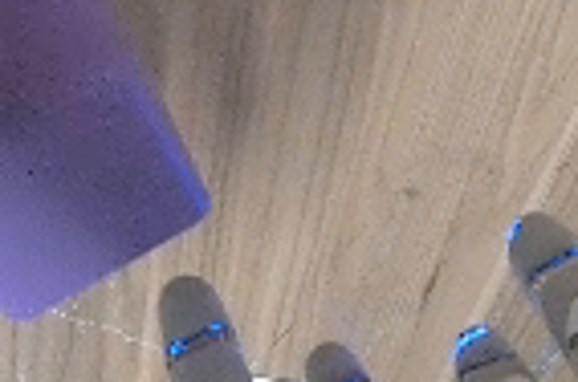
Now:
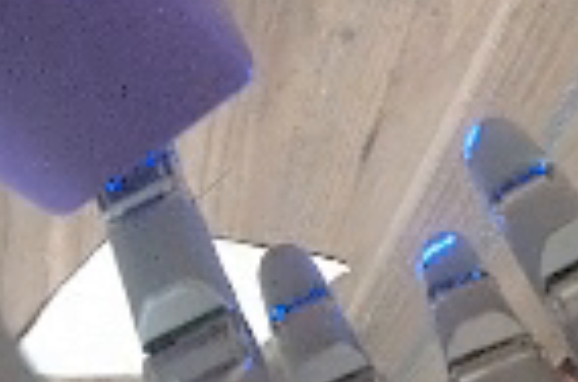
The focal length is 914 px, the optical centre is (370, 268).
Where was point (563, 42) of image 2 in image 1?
out of view
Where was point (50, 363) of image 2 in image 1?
out of view
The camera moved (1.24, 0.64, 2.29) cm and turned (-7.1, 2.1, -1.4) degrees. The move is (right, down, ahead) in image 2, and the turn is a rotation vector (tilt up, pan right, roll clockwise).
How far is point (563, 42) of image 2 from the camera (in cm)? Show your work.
Match in image 1: out of view, so can't triangulate
Estimated depth ≈ 40.0 cm
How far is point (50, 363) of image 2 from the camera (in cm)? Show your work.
Match in image 1: out of view, so can't triangulate
Estimated depth ≈ 41.1 cm
